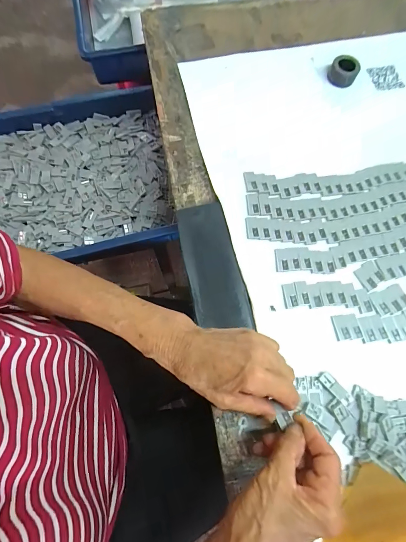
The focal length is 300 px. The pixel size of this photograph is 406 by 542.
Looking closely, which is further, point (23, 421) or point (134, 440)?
point (134, 440)

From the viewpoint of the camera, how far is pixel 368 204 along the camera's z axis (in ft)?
1.20

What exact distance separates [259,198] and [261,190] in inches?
0.44

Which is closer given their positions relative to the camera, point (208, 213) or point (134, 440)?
point (208, 213)

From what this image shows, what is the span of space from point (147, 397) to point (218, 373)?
241 mm

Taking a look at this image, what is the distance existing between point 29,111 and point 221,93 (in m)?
0.34

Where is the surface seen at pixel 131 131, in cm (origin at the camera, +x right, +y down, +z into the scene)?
(-13.1, -25.5, 54.4)

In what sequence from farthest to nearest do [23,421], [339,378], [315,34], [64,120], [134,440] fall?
1. [64,120]
2. [315,34]
3. [134,440]
4. [339,378]
5. [23,421]

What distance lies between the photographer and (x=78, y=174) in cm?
51.3

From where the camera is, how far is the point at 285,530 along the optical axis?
204mm

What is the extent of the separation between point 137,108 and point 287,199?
1.224 ft

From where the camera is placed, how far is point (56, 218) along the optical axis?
49.0 cm

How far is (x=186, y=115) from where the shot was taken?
1.308 feet

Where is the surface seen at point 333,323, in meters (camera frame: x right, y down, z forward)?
(0.143, 0.058, 0.325)

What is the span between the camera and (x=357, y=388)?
301 millimetres

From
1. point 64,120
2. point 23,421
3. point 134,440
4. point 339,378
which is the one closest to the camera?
point 23,421

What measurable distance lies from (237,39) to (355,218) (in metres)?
0.32

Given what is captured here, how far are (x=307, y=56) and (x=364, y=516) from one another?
0.56 meters

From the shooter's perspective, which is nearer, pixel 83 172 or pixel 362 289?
pixel 362 289

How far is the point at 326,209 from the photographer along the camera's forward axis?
0.36 metres

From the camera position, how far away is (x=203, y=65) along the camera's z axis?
0.43 m

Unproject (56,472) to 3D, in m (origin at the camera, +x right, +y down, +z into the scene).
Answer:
(-0.117, 0.161, 0.238)

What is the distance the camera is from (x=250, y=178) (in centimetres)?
36.6
